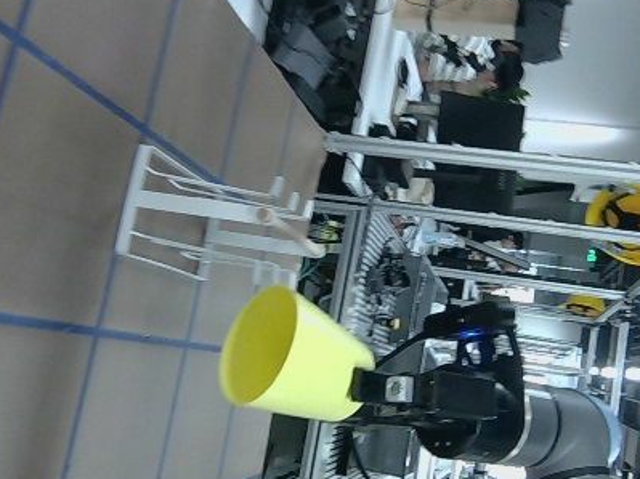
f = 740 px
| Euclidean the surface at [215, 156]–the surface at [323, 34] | 39.7 cm |
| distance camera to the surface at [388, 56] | 225.3 cm |
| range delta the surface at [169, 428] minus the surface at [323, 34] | -29.5 cm |
